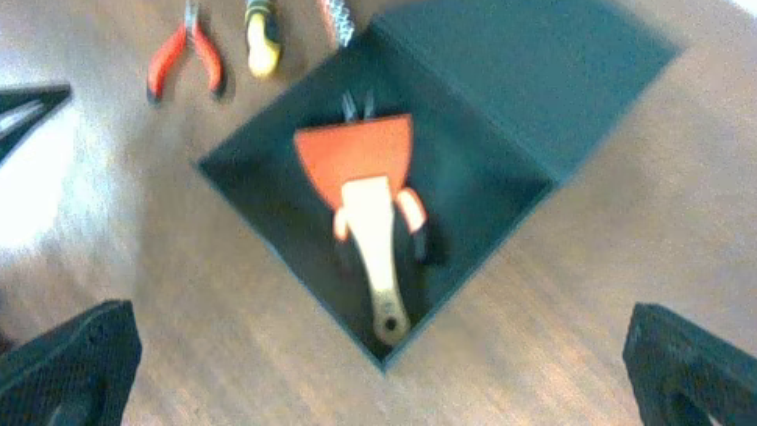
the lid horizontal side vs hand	right
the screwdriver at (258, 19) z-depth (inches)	19
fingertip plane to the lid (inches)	16
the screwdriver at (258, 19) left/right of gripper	left
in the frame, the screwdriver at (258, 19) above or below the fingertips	above
